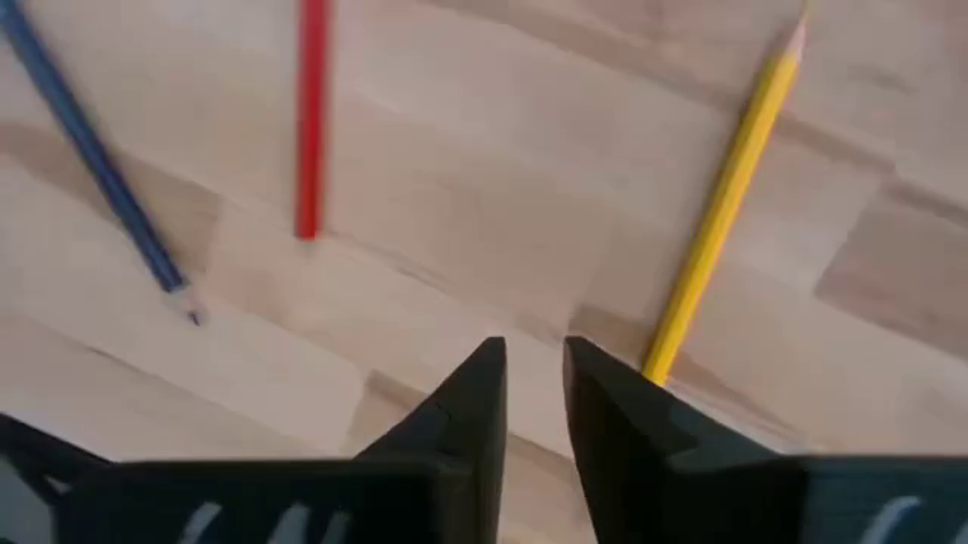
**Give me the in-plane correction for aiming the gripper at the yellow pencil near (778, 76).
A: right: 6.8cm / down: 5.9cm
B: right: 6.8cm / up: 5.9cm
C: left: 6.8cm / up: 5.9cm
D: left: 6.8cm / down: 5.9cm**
B

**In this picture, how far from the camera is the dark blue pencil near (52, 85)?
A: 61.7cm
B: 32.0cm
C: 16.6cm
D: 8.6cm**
C

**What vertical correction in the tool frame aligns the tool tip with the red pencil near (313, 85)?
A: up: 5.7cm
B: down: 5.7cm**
A

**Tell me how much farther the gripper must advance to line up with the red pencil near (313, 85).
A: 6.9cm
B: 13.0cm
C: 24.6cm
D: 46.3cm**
A

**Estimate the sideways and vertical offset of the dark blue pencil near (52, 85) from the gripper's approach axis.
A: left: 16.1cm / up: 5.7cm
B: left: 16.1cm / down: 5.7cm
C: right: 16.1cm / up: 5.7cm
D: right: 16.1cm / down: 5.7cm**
A

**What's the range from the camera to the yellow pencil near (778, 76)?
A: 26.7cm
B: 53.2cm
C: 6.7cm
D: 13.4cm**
D

